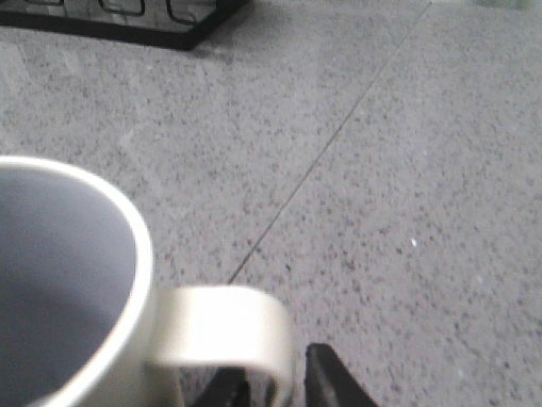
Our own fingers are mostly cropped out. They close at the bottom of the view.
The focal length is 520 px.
The handle at (224,325) - up or down from the gripper axis in the wrist image?
Answer: Head up to aim at the handle at (224,325).
Left/right offset of the cup at (38,321) with respect to the end effector? (in centimeters)
Answer: Something like 6.7 cm to the left.
What's the sideways correction so the jaws line up with the handle at (224,325)? (in centimeters)
Answer: About 1.1 cm to the left.
depth from camera for the handle at (224,325)
(in centimeters)
Answer: Somewhere near 9.7 cm.
What advance is still needed to bring the fingertips level with the cup at (38,321)? (in centimeters)
Answer: Approximately 3.1 cm.
